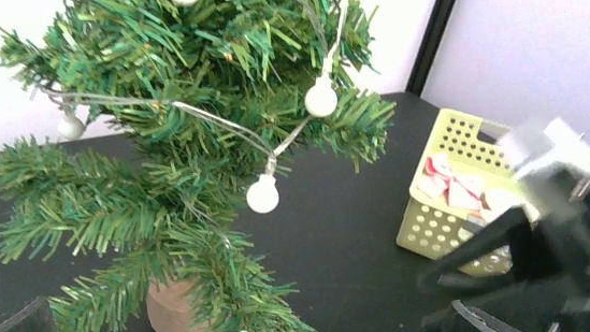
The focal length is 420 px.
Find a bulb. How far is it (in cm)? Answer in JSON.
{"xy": [261, 195], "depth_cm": 20.2}
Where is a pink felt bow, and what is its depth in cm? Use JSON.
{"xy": [464, 189], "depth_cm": 62.1}
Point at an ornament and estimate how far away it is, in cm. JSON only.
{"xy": [70, 126], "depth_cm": 26.3}
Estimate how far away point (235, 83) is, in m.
0.207
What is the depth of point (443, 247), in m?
0.490
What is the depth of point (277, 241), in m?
0.507
